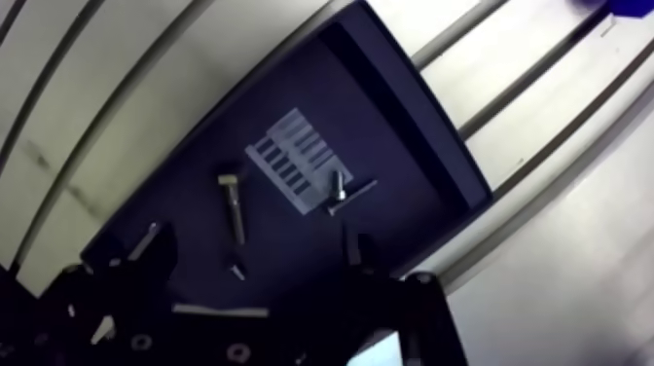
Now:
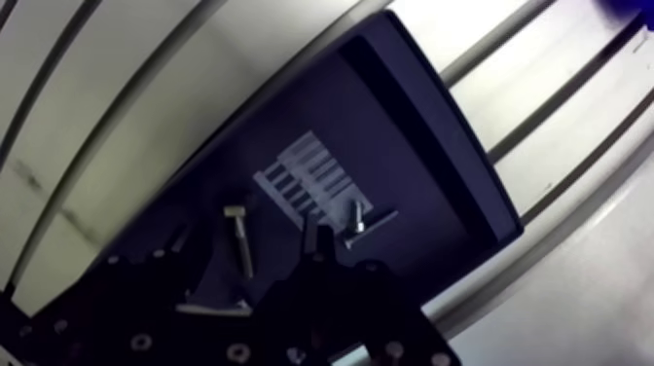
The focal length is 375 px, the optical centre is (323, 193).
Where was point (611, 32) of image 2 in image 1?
[579, 18]
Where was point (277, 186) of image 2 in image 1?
[266, 158]
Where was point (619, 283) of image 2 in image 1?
[596, 258]
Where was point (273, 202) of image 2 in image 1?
[263, 173]
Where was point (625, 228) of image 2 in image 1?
[598, 203]
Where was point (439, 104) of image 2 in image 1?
[409, 82]
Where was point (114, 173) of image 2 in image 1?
[118, 150]
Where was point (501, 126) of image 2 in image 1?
[471, 104]
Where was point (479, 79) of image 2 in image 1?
[449, 61]
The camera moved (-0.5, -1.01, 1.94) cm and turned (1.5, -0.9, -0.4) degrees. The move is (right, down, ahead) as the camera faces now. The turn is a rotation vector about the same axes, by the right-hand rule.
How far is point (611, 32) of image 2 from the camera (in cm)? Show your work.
Match in image 1: (579, 18)
Lens distortion: too large to triangulate
Estimated depth ≈ 15.5 cm
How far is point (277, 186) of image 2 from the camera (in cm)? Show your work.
Match in image 1: (266, 158)
Lens distortion: small
Without the rotation = (266, 158) rotated by (-1.5, 0.9, 0.4) degrees = (272, 168)
Disparity in y = 168 - 186 = -18 px
Pixels from centre = 168 - 193 = -25 px
Depth = (focal length * move down - pixels from centre * move ahead) / disparity = (375 * (-1.01) - (-25) * 1.94) / (-18) = (-378.75 - (-48.5)) / (-18) = -330.25 / (-18) = 18.3 cm
